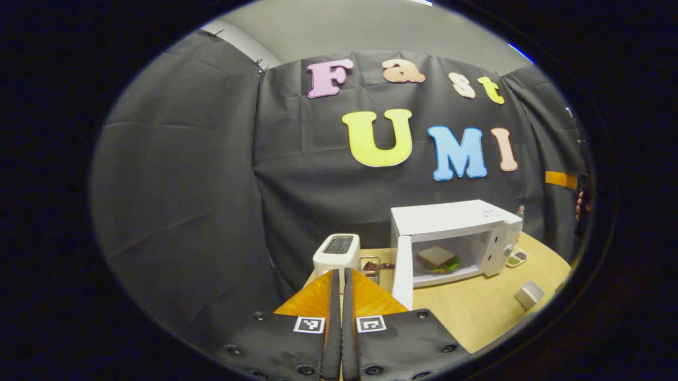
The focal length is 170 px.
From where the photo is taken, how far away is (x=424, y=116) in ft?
2.362

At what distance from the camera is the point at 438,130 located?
0.714 meters

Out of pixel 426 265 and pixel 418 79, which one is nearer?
pixel 426 265

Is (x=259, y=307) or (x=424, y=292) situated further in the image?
(x=259, y=307)

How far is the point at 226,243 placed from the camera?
0.565 meters

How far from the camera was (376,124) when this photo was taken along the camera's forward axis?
76.8 centimetres

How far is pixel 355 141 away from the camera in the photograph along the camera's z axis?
2.555 feet

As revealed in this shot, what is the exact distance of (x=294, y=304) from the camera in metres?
0.082

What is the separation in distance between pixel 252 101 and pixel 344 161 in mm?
654

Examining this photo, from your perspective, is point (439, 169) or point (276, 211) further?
point (276, 211)

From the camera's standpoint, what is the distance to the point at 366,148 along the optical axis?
2.548ft

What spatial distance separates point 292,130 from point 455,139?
0.880 m

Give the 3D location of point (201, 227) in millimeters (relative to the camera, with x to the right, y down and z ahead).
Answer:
(-511, 136, 461)

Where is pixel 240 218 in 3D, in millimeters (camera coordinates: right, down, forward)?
(-449, 123, 669)

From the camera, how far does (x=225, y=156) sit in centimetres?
59.2

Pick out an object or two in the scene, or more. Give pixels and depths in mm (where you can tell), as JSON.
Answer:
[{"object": "white toaster", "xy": [336, 251], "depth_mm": 523}, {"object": "white microwave oven", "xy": [456, 219], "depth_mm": 430}, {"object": "sandwich", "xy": [437, 258], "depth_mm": 517}, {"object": "table", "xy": [476, 312]}, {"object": "small grey box", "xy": [529, 295]}, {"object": "divided snack dish", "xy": [515, 258]}]

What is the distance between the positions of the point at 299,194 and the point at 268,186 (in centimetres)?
19.2

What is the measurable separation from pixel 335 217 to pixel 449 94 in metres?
1.043
